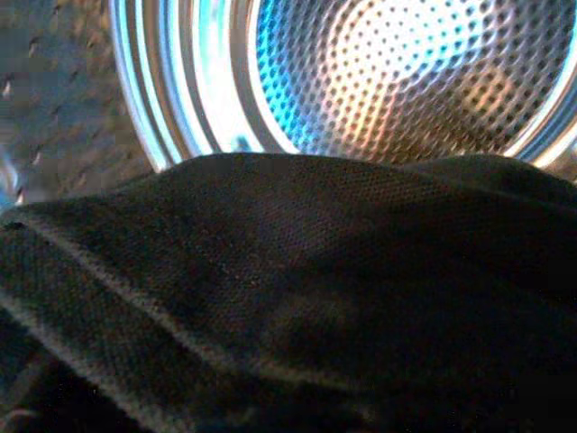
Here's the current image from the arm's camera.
Seen from the camera, the spot at column 250, row 76 lies at a depth of 18.0 in.
The spot at column 384, row 155 and the drum near column 406, row 73 are 3.7 in apart.
Between the spot at column 250, row 76 and the spot at column 430, row 94, the distance is 8.5 in.
Measured from the camera, the spot at column 67, row 33 is 14.0 in away.
As for the spot at column 554, row 182 and the spot at column 334, row 96, the farther away is the spot at column 334, row 96.
The direct distance between the spot at column 554, row 182 and the spot at column 67, row 33 works out to 16.5 in.
